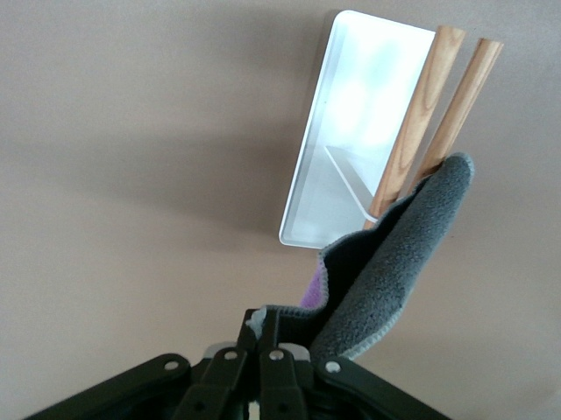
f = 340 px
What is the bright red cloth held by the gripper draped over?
The cloth in the gripper is grey, not bright red, and it is against the wooden rods.
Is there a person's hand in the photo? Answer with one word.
No
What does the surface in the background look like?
It is a plain, smooth beige surface with soft shadows on it.
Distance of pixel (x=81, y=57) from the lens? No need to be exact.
0.28 meters, roughly.
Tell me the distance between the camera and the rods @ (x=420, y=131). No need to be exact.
Maybe 0.21 meters.
